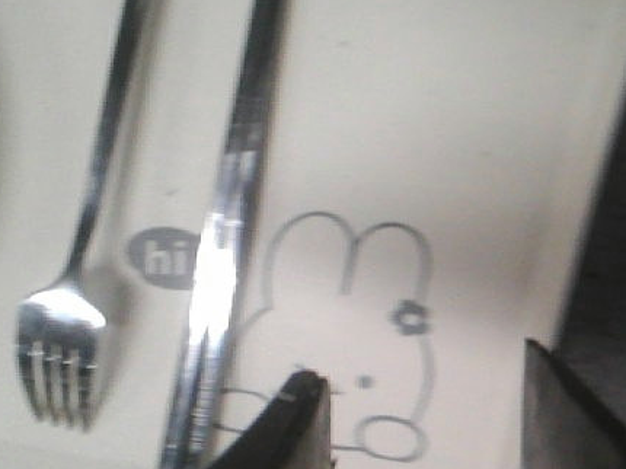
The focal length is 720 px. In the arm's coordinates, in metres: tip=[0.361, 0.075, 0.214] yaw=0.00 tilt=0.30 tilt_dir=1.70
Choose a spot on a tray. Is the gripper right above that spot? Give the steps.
Tray: pixel (466, 25)
Going straight down, the gripper lands at: (445, 313)
Offset right in the picture ≈ 0.008 m
Offset up in the picture ≈ 0.081 m
Picture right, in the arm's axes = (cos(yaw), sin(yaw)) = (cos(0.00), sin(0.00)) = (1.000, 0.000)
Picture up, in the arm's axes = (-sin(yaw), cos(yaw)) = (0.000, 1.000)
Move = offset right × picture right + offset up × picture up = 0.008 × (1.000, 0.000) + 0.081 × (0.000, 1.000) = (0.008, 0.081) m
New position = tip + move = (0.361, 0.075) + (0.008, 0.081) = (0.369, 0.156) m
Length of the move = √(0.008² + 0.081²) = 0.081 m
Lined up (within 0.02 m)? 0.081 ≥ 0.02, so no
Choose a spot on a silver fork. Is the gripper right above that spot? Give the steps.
Silver fork: pixel (61, 326)
Going straight down, the gripper lands at: (445, 313)
Offset right in the picture ≈ -0.105 m
Offset up in the picture ≈ 0.002 m
Picture right, in the arm's axes = (cos(yaw), sin(yaw)) = (cos(0.00), sin(0.00)) = (1.000, 0.000)
Picture up, in the arm's axes = (-sin(yaw), cos(yaw)) = (0.000, 1.000)
Move = offset right × picture right + offset up × picture up = -0.105 × (1.000, 0.000) + 0.002 × (0.000, 1.000) = (-0.105, 0.002) m
New position = tip + move = (0.361, 0.075) + (-0.105, 0.002) = (0.256, 0.077) m
Length of the move = √((-0.105)² + 0.002²) = 0.105 m
Lined up (within 0.02 m)? 0.105 ≥ 0.02, so no
